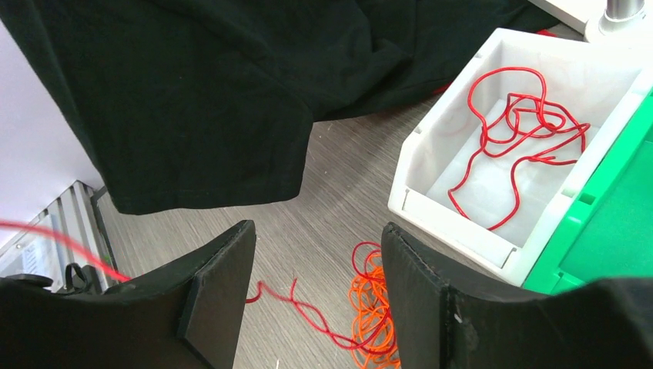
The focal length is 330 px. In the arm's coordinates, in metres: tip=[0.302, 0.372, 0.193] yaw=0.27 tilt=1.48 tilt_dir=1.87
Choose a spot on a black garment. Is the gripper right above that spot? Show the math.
Black garment: at (193, 84)
Where the gripper would land: (393, 317)
Offset right in the picture ≈ -0.076 m
Offset up in the picture ≈ 0.108 m
Picture right, in the arm's axes = (cos(yaw), sin(yaw)) = (cos(0.27), sin(0.27)) = (0.964, 0.267)
Picture up, in the arm's axes = (-sin(yaw), cos(yaw)) = (-0.267, 0.964)
Move = offset right * picture right + offset up * picture up = -0.076 * (0.964, 0.267) + 0.108 * (-0.267, 0.964) = (-0.102, 0.084) m
Goal = tip + move = (0.302, 0.372) + (-0.102, 0.084) = (0.200, 0.456) m
Length of the move = sqrt((-0.102)^2 + 0.084^2) = 0.132 m
Lined up (within 0.02 m)? 0.132 >= 0.02, so no
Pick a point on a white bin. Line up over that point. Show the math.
White bin: at (599, 82)
Where the gripper would land: (393, 317)
Offset right in the picture ≈ 0.193 m
Offset up in the picture ≈ 0.141 m
Picture right, in the arm's axes = (cos(yaw), sin(yaw)) = (cos(0.27), sin(0.27)) = (0.964, 0.267)
Picture up, in the arm's axes = (-sin(yaw), cos(yaw)) = (-0.267, 0.964)
Move = offset right * picture right + offset up * picture up = 0.193 * (0.964, 0.267) + 0.141 * (-0.267, 0.964) = (0.148, 0.187) m
Goal = tip + move = (0.302, 0.372) + (0.148, 0.187) = (0.450, 0.559) m
Length of the move = sqrt(0.148^2 + 0.187^2) = 0.238 m
Lined up to begin with (within 0.02 m)? 0.238 >= 0.02, so no
